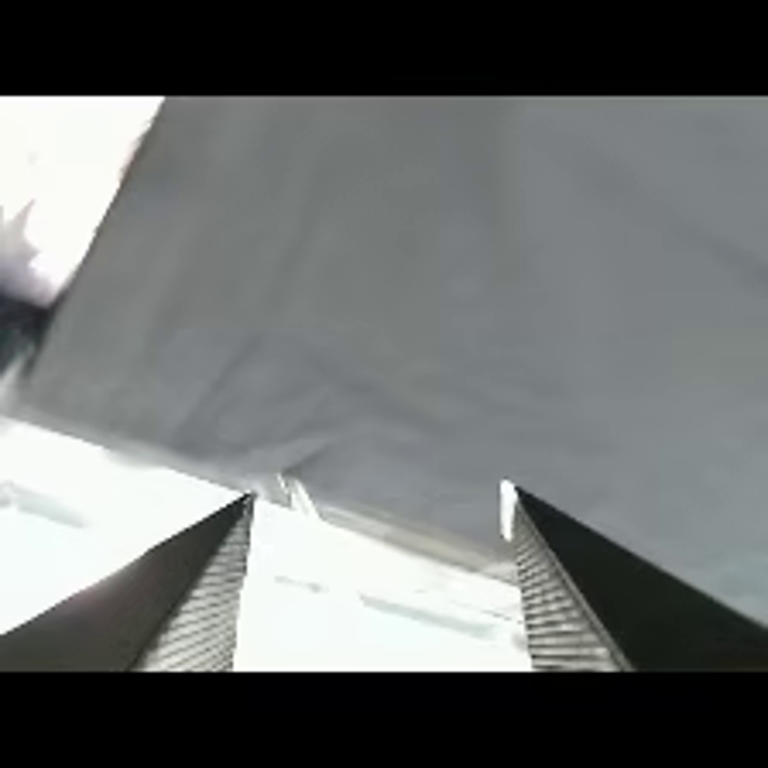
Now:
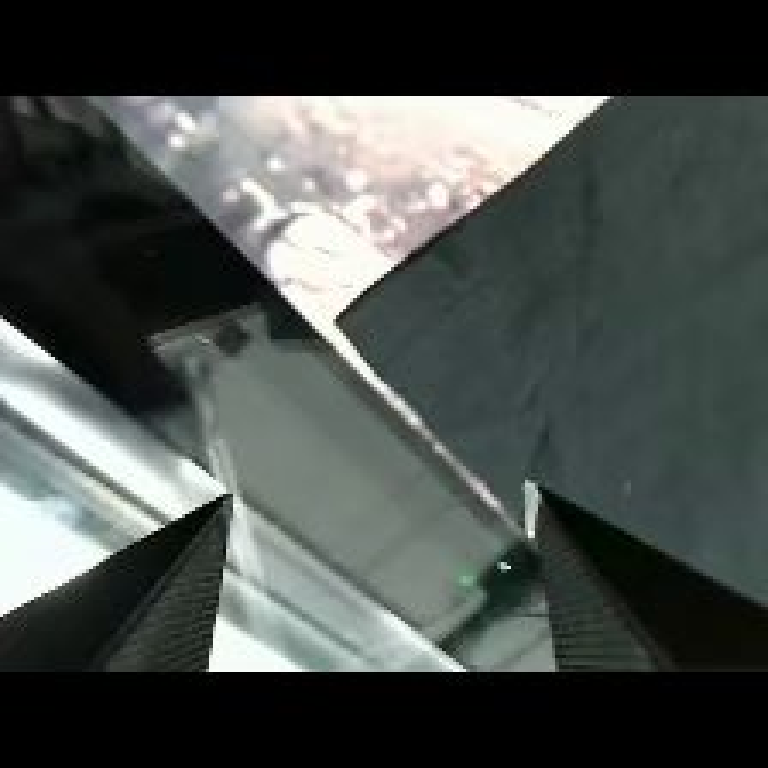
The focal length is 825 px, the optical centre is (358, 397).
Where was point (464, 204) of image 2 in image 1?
[131, 143]
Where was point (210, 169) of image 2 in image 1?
out of view
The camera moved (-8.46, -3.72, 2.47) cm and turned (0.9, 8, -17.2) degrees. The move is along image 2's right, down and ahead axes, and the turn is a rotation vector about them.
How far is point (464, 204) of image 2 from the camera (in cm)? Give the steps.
Same point in image 1: (131, 143)
Lens distortion: small
Without the rotation = (131, 143) rotated by (-0.9, -8, 17.2) degrees = (93, 71)
Disparity in x = 93 - 464 = -371 px
Pixels from centre = 93 - 358 = -265 px
Depth = (focal length * move right - pixels from centre * move ahead) / disparity = (825 * (-8.46) - (-265) * 2.47) / (-371) = (-6979.5 - (-654.55)) / (-371) = -6324.95 / (-371) = 17.0 cm
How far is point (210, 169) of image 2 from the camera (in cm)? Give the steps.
Same point in image 1: out of view, so can't triangulate
Depth by eye ~ 15.0 cm
